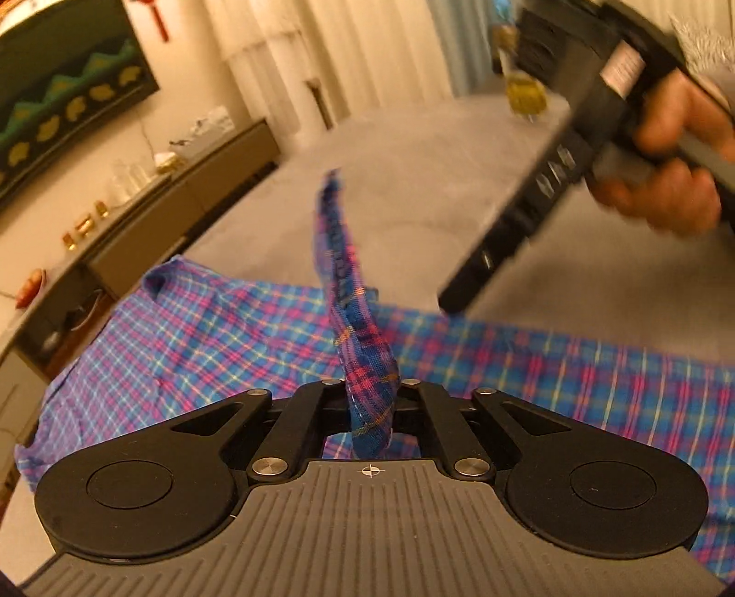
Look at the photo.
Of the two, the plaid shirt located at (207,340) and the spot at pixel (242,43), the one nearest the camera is the plaid shirt located at (207,340).
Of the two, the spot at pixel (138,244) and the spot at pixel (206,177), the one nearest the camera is the spot at pixel (138,244).
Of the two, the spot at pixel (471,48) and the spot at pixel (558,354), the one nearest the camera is the spot at pixel (558,354).
